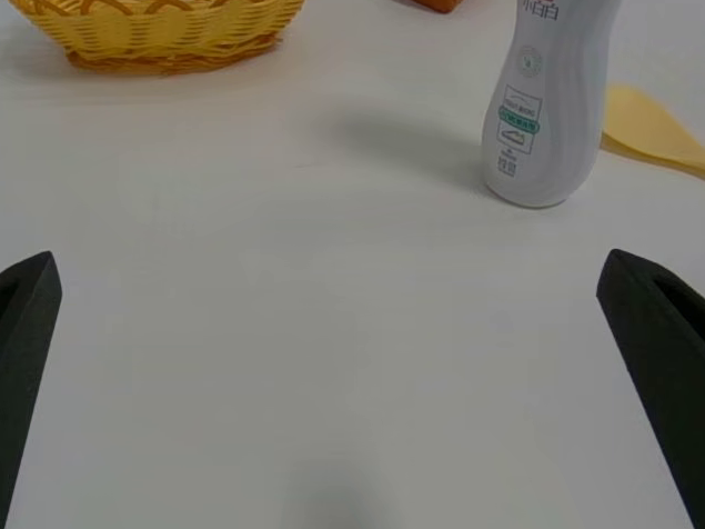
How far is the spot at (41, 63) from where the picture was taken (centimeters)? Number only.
41.8
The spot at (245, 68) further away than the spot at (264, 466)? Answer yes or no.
Yes
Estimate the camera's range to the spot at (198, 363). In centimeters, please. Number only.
24.1
